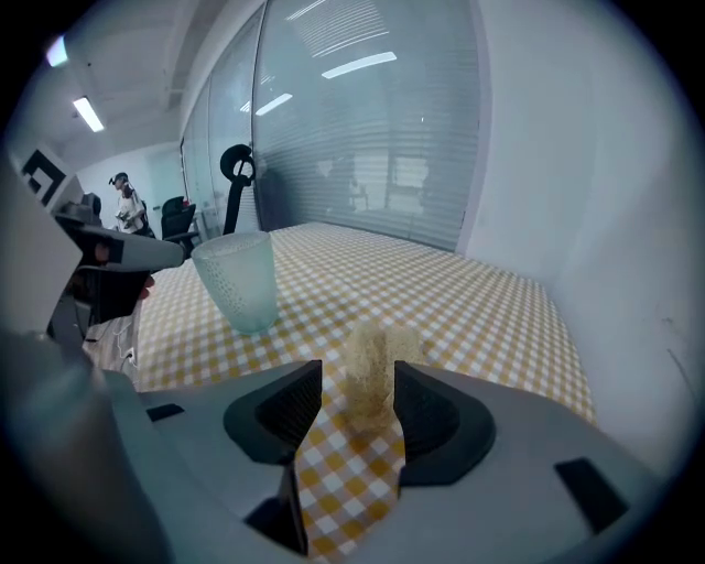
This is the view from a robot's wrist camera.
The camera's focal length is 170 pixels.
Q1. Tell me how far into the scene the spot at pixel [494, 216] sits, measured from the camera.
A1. 311 mm

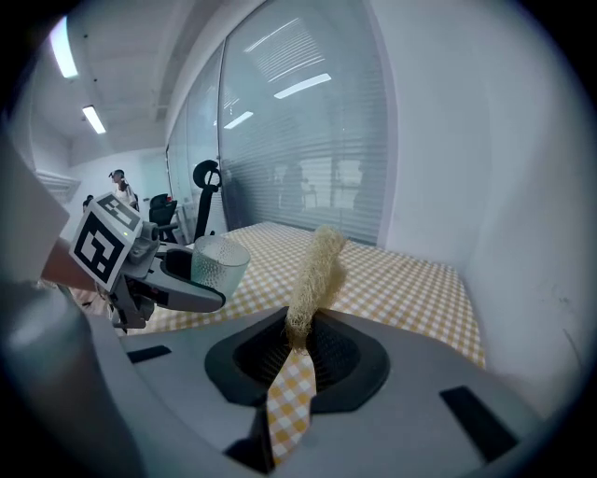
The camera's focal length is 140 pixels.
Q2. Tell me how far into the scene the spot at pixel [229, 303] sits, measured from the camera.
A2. 219 mm

